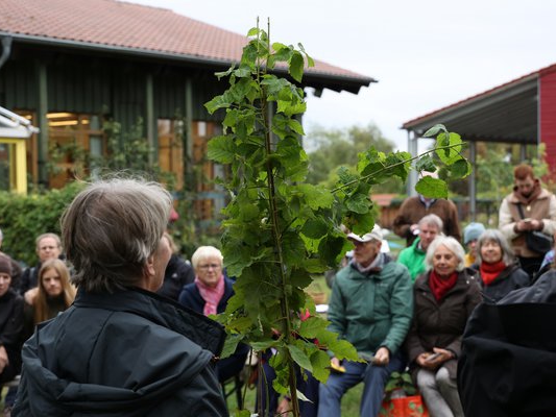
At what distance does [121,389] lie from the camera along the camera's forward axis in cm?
189

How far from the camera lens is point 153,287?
85.2 inches

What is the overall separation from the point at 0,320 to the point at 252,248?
16.6ft

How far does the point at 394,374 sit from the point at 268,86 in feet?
14.5

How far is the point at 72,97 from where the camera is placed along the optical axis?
1636 cm

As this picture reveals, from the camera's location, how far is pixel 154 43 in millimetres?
17250

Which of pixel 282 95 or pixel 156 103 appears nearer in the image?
pixel 282 95

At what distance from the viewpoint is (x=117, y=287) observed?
2067 mm

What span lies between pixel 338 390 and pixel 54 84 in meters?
12.0

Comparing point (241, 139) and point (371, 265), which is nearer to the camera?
point (241, 139)

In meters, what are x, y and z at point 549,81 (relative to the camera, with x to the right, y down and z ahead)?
(6.38, -2.98, 18.38)

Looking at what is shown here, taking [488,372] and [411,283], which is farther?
[411,283]

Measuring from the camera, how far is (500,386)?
203cm

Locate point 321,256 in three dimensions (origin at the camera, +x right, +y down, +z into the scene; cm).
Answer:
(13, 14, 225)

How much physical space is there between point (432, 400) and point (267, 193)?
413cm

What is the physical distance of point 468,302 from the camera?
6.05 meters

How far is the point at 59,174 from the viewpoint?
15.7 m

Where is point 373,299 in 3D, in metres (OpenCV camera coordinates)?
(0.76, 0.72, 6.22)

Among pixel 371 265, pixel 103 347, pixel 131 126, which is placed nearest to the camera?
pixel 103 347

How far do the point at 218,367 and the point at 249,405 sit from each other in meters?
1.30

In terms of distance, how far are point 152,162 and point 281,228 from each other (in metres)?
14.1

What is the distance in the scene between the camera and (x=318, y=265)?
2288 mm

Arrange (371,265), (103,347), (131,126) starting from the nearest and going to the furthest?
1. (103,347)
2. (371,265)
3. (131,126)
